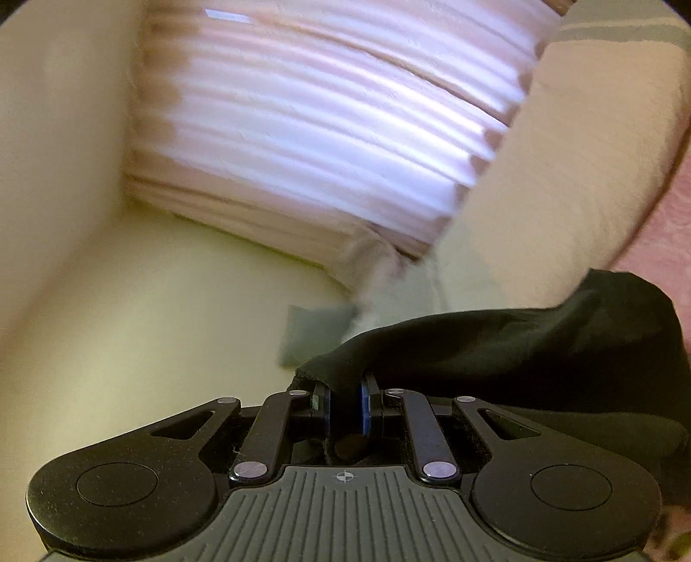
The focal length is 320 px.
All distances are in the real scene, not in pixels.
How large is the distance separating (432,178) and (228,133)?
1216mm

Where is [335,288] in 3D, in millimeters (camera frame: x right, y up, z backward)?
(-60, 86, -2146)

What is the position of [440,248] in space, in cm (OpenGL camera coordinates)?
(40.5, 22.4, -131.3)

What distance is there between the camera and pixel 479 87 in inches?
51.49

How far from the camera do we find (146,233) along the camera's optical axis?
1.913 m

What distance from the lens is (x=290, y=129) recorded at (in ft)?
5.288

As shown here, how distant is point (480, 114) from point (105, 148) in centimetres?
218.9

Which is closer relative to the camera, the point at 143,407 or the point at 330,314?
the point at 143,407

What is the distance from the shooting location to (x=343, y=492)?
53 millimetres

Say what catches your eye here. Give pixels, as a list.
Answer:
- black garment (539, 346)

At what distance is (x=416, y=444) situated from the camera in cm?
6.8

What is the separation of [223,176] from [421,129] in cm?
122.4

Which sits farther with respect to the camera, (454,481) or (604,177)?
(604,177)

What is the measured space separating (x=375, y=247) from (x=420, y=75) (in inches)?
41.77

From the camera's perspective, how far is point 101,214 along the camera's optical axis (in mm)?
1705

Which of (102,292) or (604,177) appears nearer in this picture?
(604,177)

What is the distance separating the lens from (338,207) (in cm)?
194.6

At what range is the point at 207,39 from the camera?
1.203 metres
